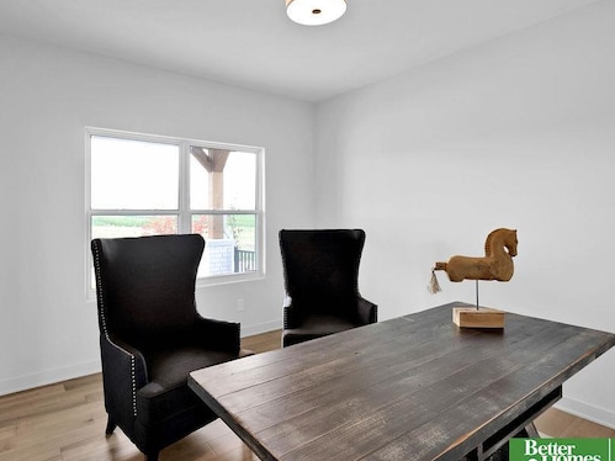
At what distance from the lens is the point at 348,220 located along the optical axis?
399 centimetres

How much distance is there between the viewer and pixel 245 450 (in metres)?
2.02

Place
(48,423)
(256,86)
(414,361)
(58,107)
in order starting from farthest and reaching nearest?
(256,86)
(58,107)
(48,423)
(414,361)

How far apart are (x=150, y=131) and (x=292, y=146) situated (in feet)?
5.09

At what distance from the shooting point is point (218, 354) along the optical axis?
208cm

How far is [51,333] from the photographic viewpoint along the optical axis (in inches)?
108

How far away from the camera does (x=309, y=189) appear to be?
435cm

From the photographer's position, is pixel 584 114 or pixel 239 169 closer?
pixel 584 114

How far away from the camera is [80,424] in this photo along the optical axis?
7.32ft

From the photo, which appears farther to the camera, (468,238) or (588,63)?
(468,238)

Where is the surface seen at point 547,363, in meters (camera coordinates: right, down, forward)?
(0.86, 0.47, 1.41)

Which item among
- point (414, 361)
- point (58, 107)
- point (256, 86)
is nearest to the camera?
point (414, 361)

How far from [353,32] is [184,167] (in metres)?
1.85

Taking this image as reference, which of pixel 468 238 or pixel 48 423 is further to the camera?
pixel 468 238

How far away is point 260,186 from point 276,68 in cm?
122

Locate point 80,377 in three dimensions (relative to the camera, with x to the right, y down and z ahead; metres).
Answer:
(-1.75, 1.13, 2.87)

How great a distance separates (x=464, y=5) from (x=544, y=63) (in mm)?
714

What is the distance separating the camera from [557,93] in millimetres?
2514

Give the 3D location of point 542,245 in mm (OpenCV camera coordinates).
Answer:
(1576, 100, 2605)

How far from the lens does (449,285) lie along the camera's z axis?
3138 mm

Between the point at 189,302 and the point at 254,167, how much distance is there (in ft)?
6.52

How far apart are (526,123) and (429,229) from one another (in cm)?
107

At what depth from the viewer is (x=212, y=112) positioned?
3536 mm
